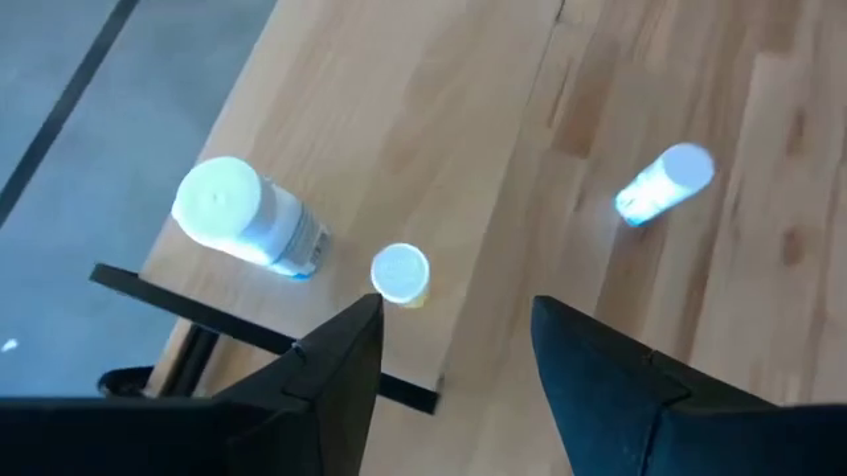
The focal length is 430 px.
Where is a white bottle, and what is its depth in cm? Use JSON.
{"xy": [240, 216], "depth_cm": 17.9}
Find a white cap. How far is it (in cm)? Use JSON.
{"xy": [401, 265], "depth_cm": 19.2}
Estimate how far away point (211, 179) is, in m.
0.184
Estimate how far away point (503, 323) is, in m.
0.387
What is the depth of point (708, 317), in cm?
37.6
